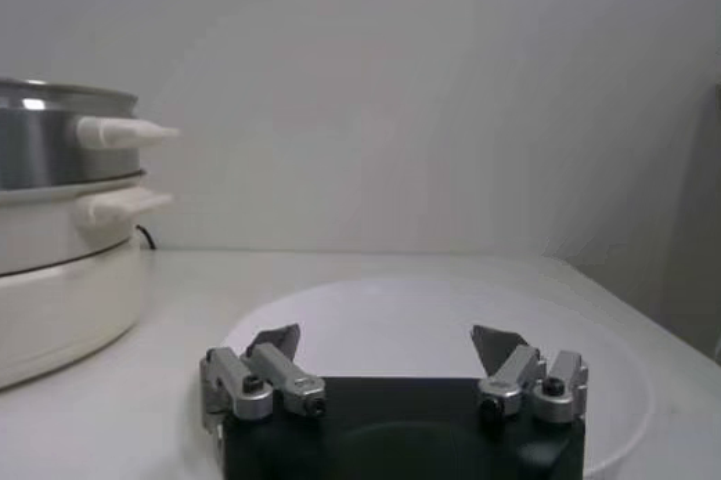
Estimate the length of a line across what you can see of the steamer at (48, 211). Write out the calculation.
Actual size ≈ 21.9 cm
Edges: (48, 83), (48, 372)
Size in the image = 372 − 83 = 289 px
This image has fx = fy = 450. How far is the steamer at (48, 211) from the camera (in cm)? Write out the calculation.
Depth = focal length × actual size / size in the image = 450 × 21.9 / 289 = 34.1 cm
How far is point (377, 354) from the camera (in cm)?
40.2
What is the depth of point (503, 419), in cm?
14.3
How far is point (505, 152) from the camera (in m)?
0.72
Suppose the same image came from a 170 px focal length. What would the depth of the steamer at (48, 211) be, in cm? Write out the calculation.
Depth = focal length × actual size / size in the image = 170 × 21.9 / 289 = 12.9 cm
